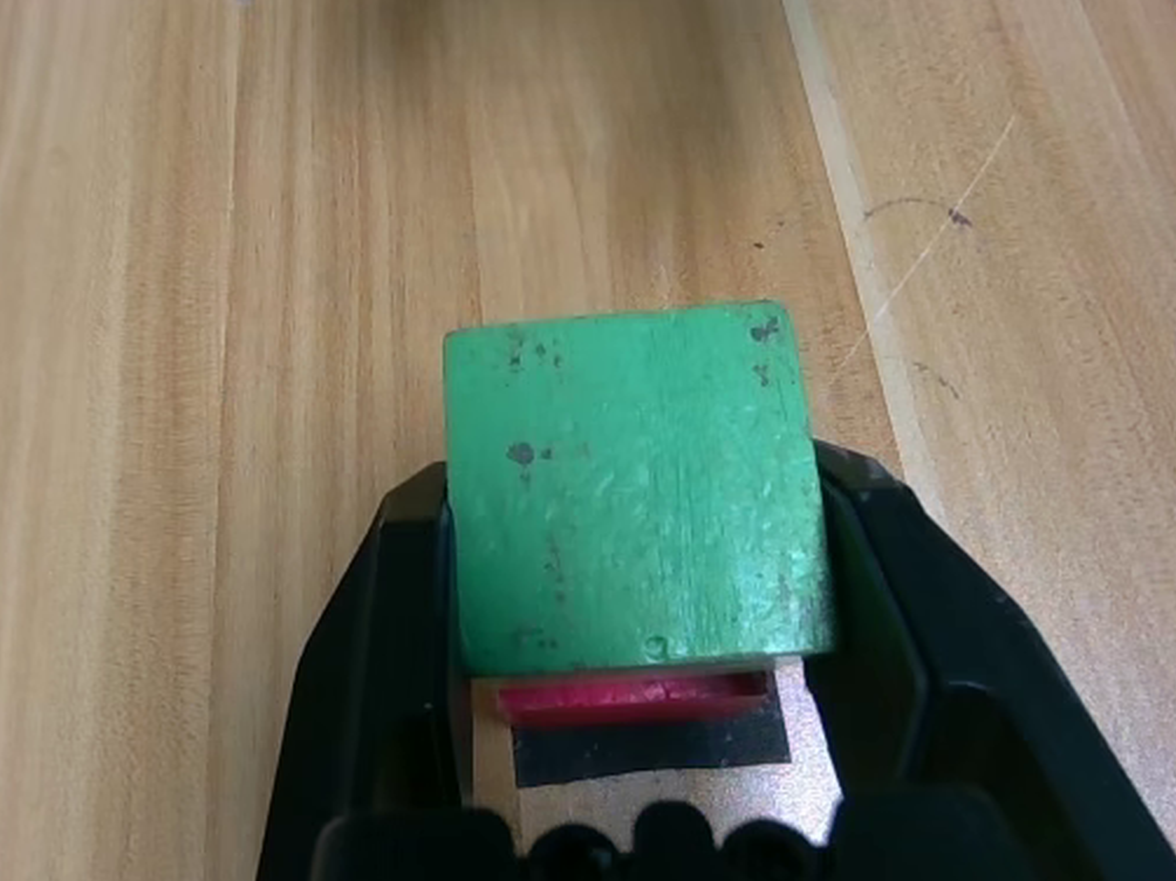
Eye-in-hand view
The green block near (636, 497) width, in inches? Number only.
1.6

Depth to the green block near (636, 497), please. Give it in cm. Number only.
10.1

